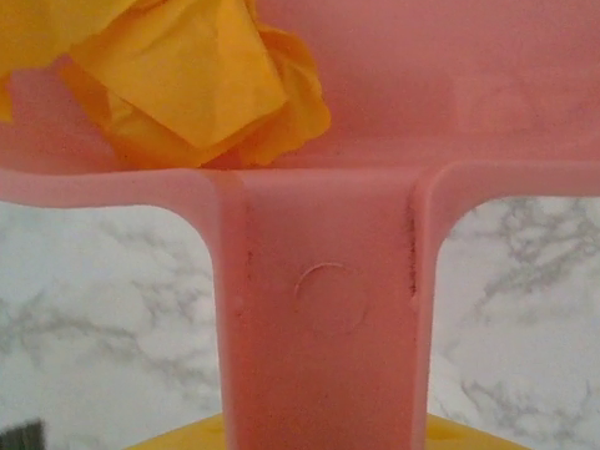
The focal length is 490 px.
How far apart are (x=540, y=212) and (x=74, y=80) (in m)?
0.391

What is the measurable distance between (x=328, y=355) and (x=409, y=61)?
0.205 ft

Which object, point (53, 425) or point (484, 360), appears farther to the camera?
point (53, 425)

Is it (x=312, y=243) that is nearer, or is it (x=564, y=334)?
(x=312, y=243)

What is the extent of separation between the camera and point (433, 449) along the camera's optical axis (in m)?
0.069

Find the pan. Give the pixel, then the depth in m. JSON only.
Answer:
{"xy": [519, 51], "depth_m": 0.094}

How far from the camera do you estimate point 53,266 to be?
537 millimetres

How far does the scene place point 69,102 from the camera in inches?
3.65

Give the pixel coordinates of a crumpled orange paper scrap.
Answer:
(170, 64)

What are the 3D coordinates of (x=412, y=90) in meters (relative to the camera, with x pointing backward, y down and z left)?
(-0.097, -0.027, -0.022)

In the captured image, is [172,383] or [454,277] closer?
[454,277]

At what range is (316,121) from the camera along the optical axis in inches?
3.81

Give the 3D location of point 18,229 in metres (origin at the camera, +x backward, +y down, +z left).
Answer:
(-0.565, 0.006, 0.314)

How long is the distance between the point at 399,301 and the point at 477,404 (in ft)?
1.184

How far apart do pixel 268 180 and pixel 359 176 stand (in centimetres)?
1.1

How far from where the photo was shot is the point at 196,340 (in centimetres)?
46.2

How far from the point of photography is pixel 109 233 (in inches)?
20.72

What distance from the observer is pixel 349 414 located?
0.207ft

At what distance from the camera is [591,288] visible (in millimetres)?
370
